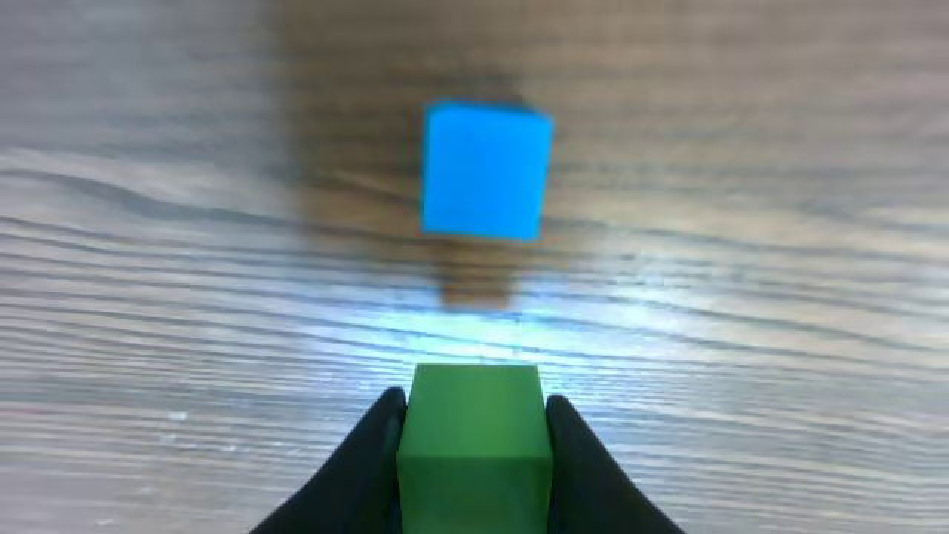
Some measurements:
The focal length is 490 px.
The blue cube at (485, 168) is roughly 1 in across.
Depth comparison of the blue cube at (485, 168) and the green cube at (475, 454): the farther is the blue cube.
